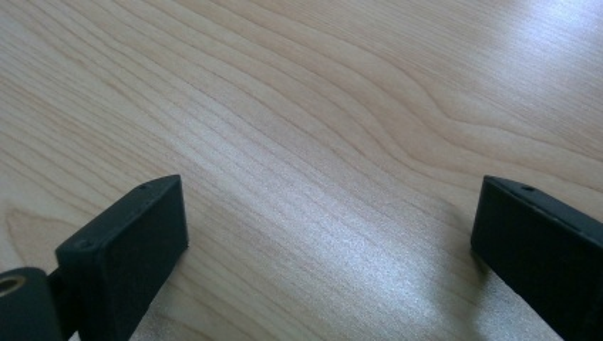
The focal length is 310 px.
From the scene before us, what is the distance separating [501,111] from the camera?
121 mm

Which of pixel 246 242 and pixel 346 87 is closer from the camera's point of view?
pixel 246 242

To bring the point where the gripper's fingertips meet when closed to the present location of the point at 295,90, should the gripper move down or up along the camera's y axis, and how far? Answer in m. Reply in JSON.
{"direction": "up", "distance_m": 0.039}

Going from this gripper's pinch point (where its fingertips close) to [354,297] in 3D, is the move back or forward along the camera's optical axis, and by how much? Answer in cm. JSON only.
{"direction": "back", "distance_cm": 2.1}

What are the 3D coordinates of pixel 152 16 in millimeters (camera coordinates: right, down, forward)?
(-71, -74, 148)

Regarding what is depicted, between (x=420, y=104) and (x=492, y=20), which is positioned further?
(x=492, y=20)

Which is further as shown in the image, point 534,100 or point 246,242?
point 534,100

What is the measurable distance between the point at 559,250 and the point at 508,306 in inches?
1.52

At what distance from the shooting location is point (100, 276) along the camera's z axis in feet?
0.181

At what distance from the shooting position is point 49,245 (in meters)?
0.100

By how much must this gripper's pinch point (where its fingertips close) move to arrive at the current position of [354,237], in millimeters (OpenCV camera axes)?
(9, 15, -13)

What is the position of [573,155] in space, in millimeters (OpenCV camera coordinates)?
(100, -5, 112)

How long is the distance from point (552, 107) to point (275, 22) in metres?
0.123

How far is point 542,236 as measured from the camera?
2.53 inches

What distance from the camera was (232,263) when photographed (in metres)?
0.096

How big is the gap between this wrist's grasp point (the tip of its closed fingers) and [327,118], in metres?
0.028

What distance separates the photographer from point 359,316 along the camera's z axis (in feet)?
0.293

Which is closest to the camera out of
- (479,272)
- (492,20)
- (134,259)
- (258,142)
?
(134,259)

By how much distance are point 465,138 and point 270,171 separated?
0.243ft

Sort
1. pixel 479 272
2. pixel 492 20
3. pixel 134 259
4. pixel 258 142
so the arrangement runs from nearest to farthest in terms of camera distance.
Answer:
pixel 134 259 → pixel 479 272 → pixel 258 142 → pixel 492 20

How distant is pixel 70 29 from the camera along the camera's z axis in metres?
0.144

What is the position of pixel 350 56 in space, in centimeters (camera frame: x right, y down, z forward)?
(2.2, -5.0, 13.5)

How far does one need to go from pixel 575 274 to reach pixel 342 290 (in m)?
0.055

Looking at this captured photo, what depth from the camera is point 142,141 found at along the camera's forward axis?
4.58 inches

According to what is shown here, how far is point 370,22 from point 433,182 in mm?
84

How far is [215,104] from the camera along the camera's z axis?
12.4 centimetres
